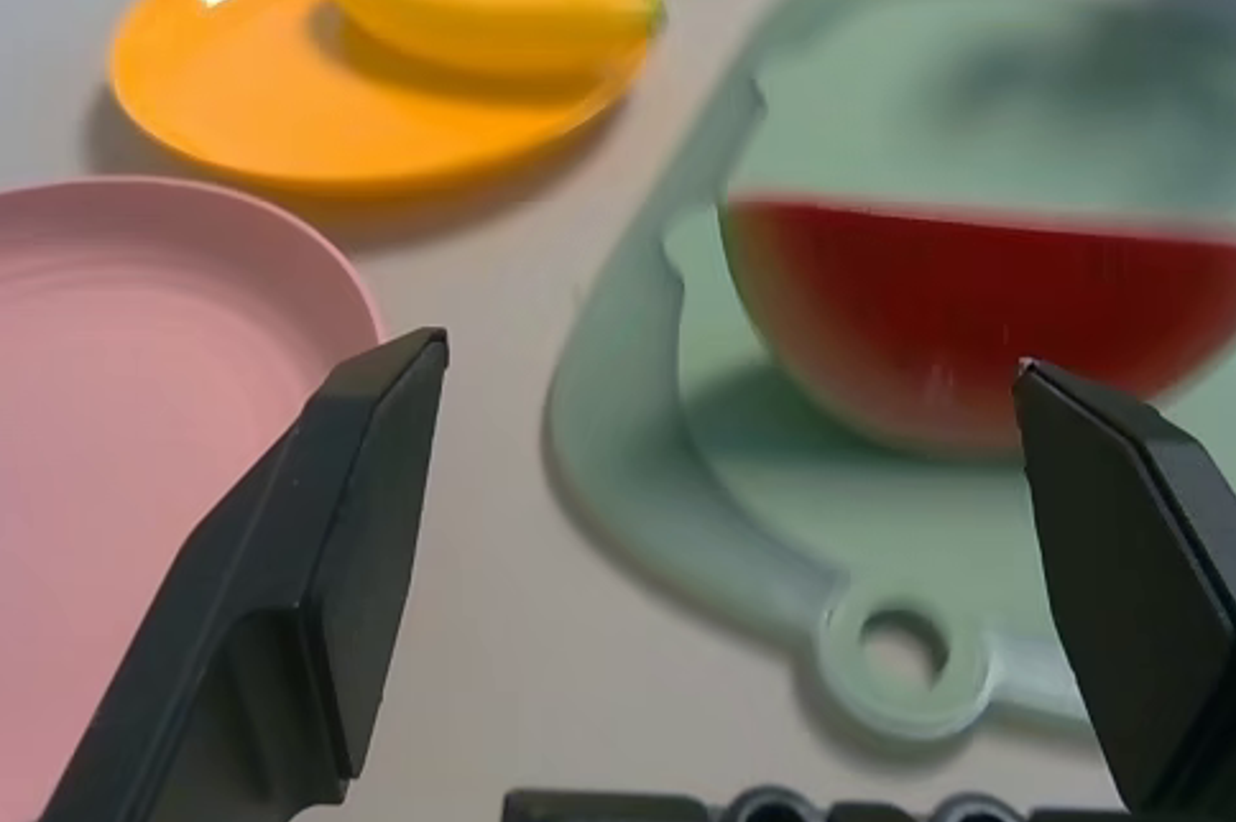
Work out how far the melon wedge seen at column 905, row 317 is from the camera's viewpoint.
about 22.2 centimetres

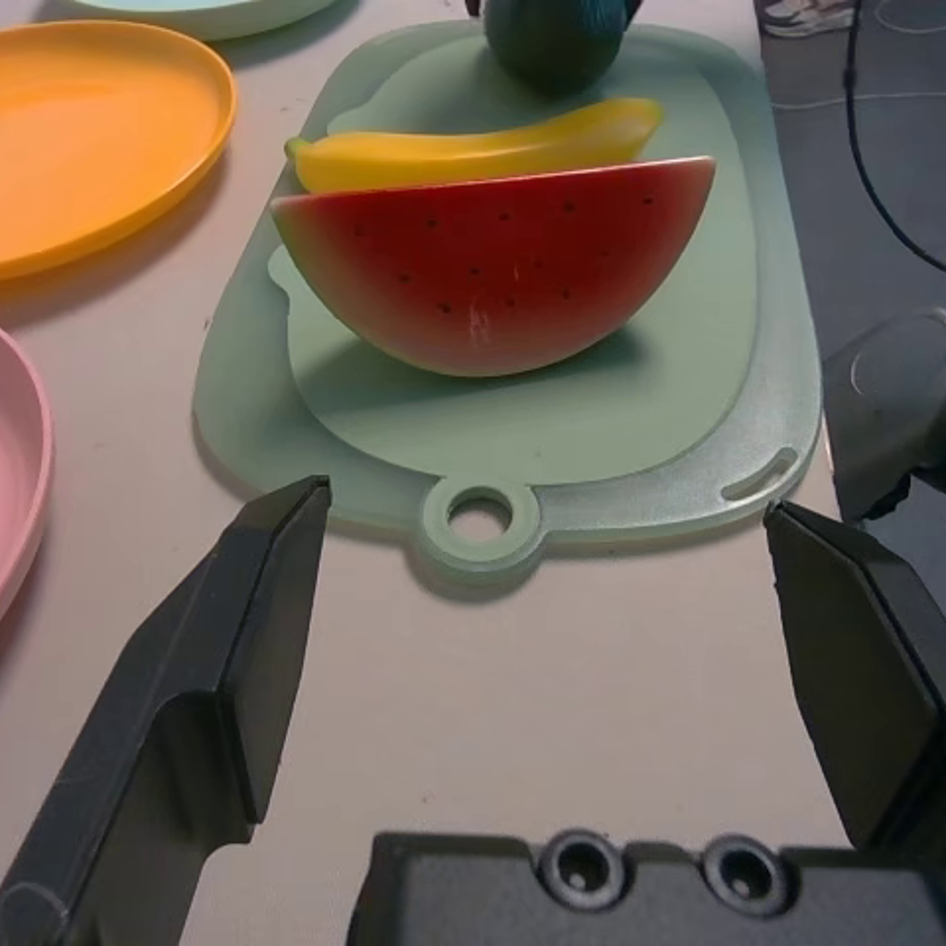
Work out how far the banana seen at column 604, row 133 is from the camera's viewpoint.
about 30.9 centimetres

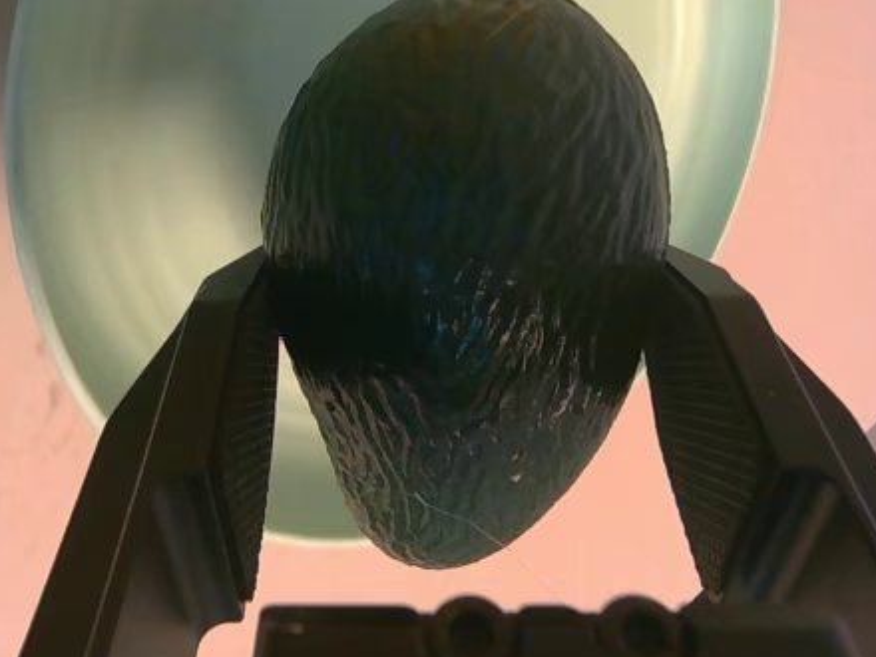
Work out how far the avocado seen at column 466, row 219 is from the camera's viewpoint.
about 9.0 centimetres

